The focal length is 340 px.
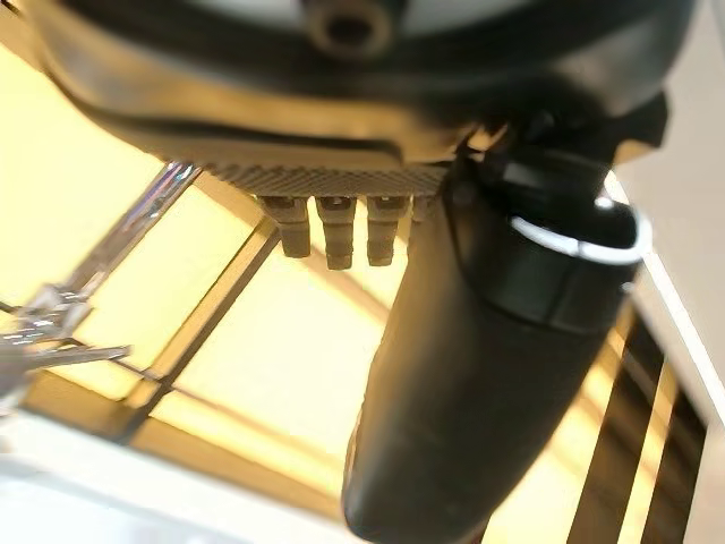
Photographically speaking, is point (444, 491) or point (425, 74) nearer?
point (425, 74)

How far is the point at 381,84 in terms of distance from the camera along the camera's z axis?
43mm

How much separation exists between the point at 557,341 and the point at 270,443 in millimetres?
573

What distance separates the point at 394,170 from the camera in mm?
63

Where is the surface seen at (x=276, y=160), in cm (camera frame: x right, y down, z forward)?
(-1.8, -2.2, 6.1)

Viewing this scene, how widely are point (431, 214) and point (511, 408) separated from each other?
37 mm

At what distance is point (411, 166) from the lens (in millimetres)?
61

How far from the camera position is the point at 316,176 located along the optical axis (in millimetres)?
69

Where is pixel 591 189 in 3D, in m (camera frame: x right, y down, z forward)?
(0.031, -0.014, 0.050)

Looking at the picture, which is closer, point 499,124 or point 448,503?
point 499,124

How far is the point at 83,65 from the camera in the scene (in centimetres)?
4.2

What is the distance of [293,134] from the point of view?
0.172 feet

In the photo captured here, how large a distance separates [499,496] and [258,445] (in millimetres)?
534

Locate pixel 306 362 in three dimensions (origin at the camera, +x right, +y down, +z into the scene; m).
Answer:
(-0.119, 0.127, 0.570)

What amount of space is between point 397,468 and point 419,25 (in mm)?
81

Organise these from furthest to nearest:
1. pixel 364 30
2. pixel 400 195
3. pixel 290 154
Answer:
pixel 400 195 > pixel 290 154 > pixel 364 30

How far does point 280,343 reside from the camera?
1.796 feet

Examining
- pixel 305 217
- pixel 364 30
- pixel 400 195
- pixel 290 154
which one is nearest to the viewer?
pixel 364 30

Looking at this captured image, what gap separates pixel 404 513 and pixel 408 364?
0.044 meters

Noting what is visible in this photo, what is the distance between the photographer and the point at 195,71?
0.042 meters

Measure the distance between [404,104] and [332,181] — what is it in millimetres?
29

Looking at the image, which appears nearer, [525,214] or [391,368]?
[525,214]

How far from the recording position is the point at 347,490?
0.330 ft
